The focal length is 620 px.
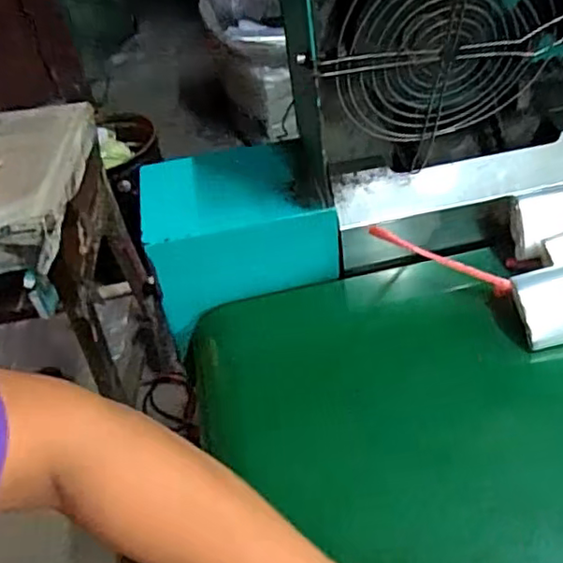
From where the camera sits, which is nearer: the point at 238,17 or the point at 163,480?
the point at 163,480

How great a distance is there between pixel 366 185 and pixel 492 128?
0.458ft

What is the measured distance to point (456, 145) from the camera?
591 millimetres

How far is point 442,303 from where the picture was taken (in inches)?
22.88

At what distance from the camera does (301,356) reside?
61.3 centimetres

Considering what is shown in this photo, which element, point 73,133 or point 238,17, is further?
point 238,17

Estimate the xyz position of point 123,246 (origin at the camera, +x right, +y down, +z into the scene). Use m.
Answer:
(-0.326, -0.077, 1.347)

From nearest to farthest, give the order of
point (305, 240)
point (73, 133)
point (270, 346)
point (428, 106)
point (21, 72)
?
point (428, 106) < point (305, 240) < point (270, 346) < point (73, 133) < point (21, 72)

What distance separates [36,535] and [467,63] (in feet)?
3.155

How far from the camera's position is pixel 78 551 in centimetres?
104.7

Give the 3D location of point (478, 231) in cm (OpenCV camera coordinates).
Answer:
(20.0, -5.1, 60.7)

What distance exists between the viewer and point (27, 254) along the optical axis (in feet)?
3.101

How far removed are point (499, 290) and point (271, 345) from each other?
224 millimetres

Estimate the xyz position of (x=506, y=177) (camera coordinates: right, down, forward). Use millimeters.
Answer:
(210, -98, 555)

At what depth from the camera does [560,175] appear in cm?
55.8

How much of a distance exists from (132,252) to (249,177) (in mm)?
828

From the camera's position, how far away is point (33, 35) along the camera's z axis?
170.0 cm

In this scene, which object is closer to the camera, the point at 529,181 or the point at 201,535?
the point at 201,535

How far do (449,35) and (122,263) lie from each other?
3.461 feet

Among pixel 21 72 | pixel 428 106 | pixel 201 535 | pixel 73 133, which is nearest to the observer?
pixel 201 535

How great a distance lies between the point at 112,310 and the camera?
156.1 centimetres

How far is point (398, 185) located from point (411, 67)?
0.416ft

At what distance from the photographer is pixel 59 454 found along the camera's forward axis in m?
0.334
